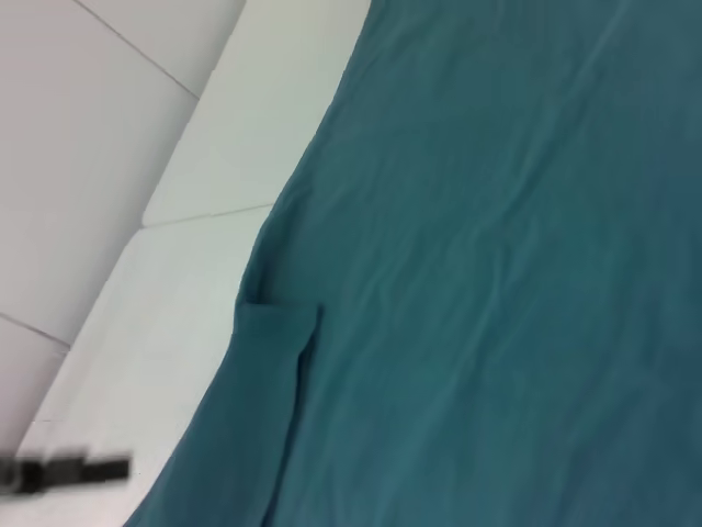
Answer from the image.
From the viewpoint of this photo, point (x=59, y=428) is 0.71 m away.
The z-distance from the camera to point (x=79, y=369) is 0.75 m.
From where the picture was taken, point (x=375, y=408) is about 0.42 m away.
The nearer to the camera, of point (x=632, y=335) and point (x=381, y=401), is point (x=632, y=335).
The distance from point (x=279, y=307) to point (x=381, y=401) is 0.15 m.
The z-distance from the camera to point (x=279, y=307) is 0.53 m.
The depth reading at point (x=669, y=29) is 0.41 m.
